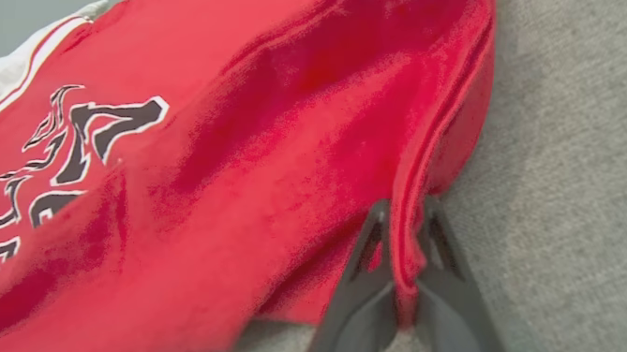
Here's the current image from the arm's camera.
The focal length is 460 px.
range to the point at <95, 158> = 217 millimeters.
range to the point at <256, 221> = 126 millimeters.
range to the point at <380, 225> = 94 millimeters.
range to the point at <387, 322> = 78 millimeters.
range to the point at <589, 25> = 103 millimeters.
range to the point at <436, 173> = 103 millimeters.
